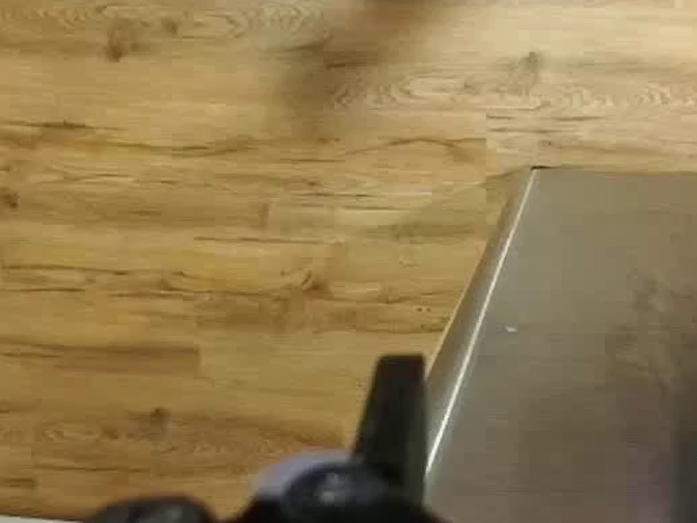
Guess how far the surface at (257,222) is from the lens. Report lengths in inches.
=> 65.1 inches
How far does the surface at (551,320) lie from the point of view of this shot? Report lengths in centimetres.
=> 89.5 centimetres
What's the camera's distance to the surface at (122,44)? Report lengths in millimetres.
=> 1618 millimetres
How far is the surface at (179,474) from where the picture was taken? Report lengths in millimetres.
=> 1849 millimetres
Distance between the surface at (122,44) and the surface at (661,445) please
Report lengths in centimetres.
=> 119.7 centimetres
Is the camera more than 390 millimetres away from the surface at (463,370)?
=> yes
